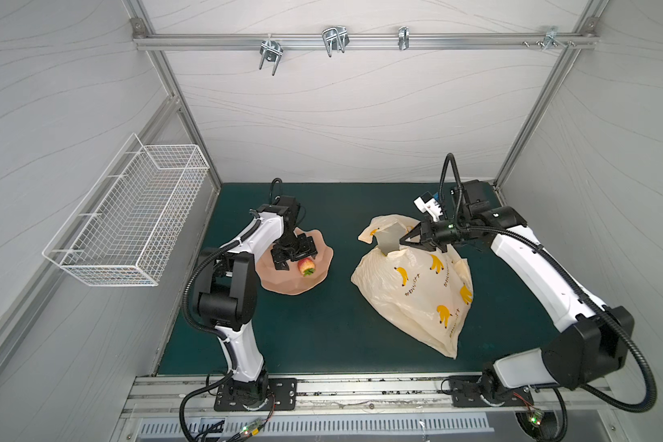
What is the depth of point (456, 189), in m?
0.649
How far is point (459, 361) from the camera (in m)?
0.802
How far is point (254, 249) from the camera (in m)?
0.556
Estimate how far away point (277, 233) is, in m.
0.663
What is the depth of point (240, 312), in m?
0.500
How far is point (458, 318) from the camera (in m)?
0.809
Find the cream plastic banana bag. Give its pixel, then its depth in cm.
(428, 295), 78.7 cm
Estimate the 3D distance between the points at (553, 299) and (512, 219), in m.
0.158
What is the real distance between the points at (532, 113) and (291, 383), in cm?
113.7
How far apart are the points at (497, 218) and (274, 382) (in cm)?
67.2
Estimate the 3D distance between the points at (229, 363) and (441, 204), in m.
0.586
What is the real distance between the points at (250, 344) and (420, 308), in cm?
41.1
